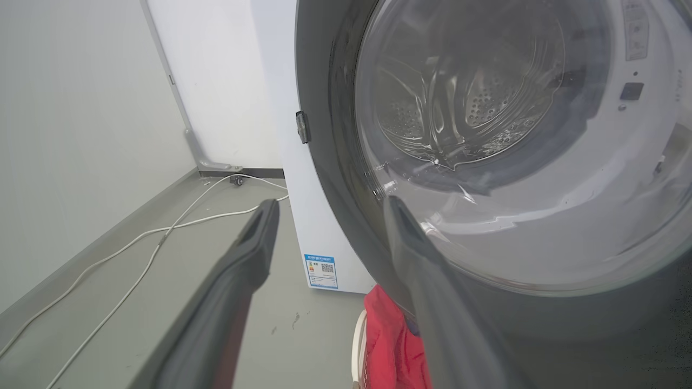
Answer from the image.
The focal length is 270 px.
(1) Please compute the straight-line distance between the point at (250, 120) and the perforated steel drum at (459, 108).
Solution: ~90 centimeters
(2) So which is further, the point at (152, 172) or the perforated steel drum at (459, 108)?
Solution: The point at (152, 172)
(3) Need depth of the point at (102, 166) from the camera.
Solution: ~83 centimeters
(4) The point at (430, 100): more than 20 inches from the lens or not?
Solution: No
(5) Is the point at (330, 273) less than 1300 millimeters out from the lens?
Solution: Yes
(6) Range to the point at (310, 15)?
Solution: ~32 centimeters
